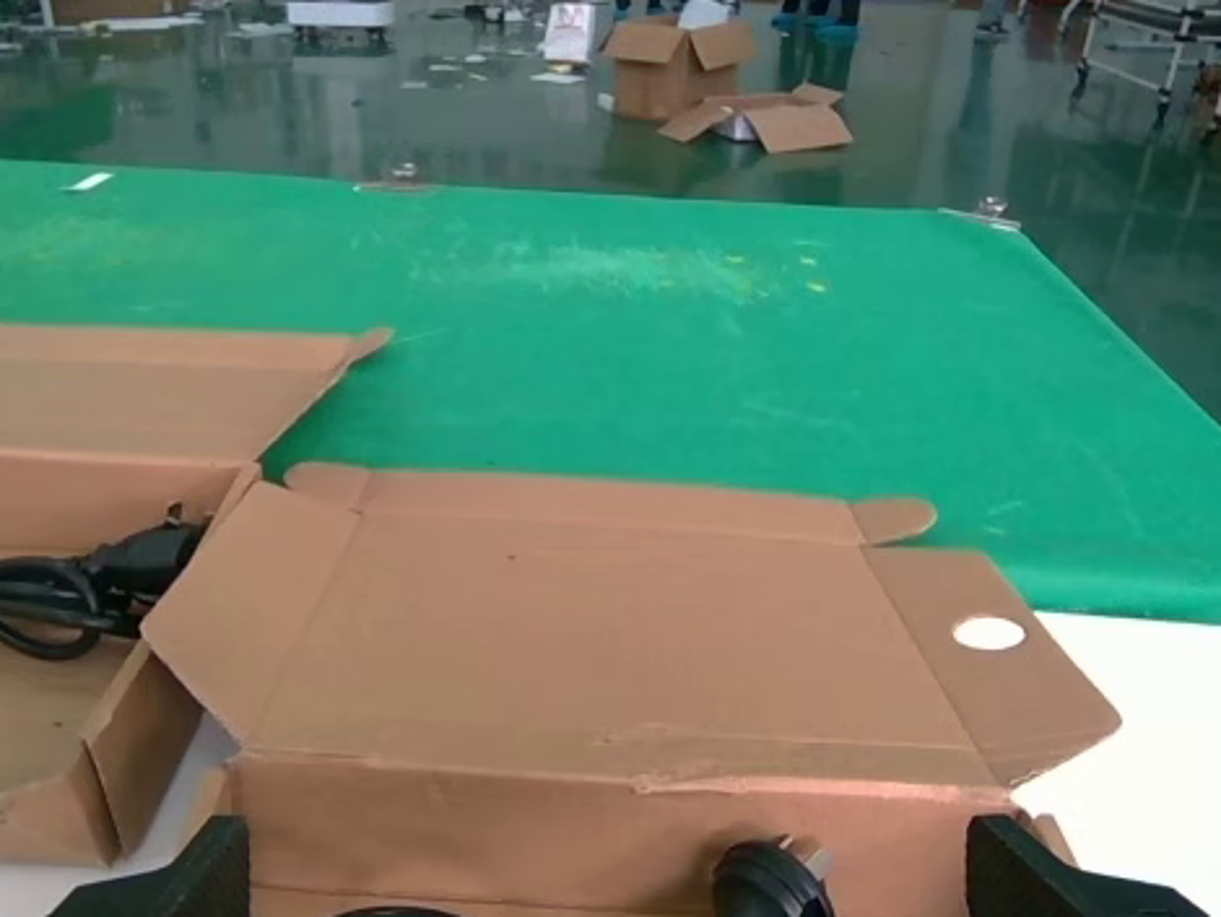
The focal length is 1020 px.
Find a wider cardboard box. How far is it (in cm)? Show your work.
Location: (674, 68)
Edges: (617, 75), (751, 57)
Apparent span = √((751 - 617)² + (75 - 57)²) = 135 px
Physical span ≈ 53.1 cm
Depth = focal length · physical span / apparent span = 1020 · 53.1 / 135 = 401.2 cm
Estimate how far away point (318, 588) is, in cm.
39.6
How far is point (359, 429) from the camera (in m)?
0.563
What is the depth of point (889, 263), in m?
0.807
